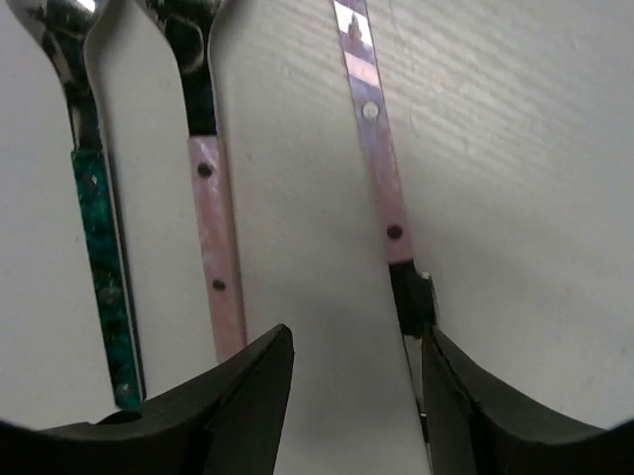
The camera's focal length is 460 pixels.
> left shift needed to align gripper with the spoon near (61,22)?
Yes.
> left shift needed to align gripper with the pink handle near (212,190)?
Yes.
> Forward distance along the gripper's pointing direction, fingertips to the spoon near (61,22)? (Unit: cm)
About 9.2 centimetres.
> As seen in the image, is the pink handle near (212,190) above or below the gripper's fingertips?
The pink handle near (212,190) appears above the gripper's fingertips in the image.
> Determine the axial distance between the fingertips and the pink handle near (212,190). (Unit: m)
0.060 metres in the pointing direction.
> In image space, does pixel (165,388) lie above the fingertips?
No.
